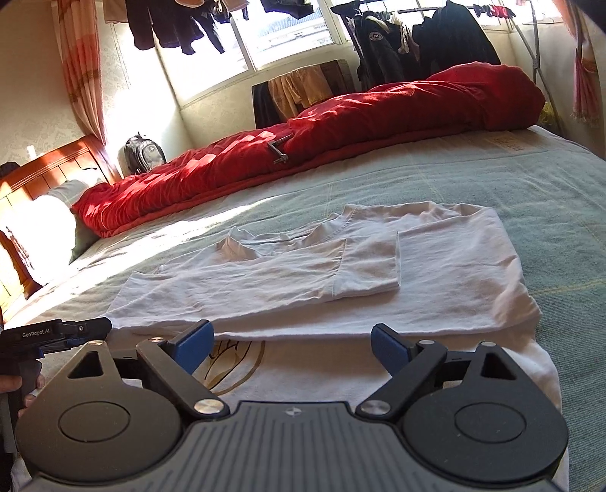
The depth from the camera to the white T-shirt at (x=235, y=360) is 8.2 inches.
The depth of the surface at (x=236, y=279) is 12.1 inches.
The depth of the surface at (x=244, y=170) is 28.9 inches.
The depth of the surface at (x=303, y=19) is 66.7 inches.
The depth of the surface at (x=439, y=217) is 10.5 inches.
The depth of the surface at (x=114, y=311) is 13.1 inches.
